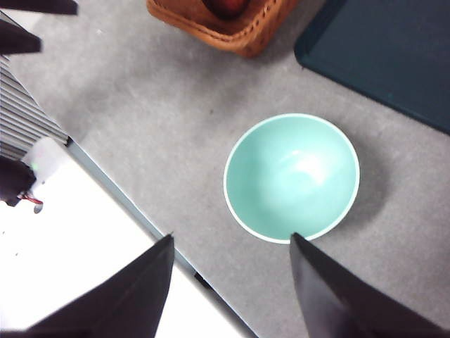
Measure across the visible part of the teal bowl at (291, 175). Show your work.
True size: about 12.2 cm
Edges: (223, 178), (358, 178)
Apparent size = 358 - 223 = 135 px
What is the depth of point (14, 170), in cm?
46.3
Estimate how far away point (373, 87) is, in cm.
32.8
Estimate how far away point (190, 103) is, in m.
0.422
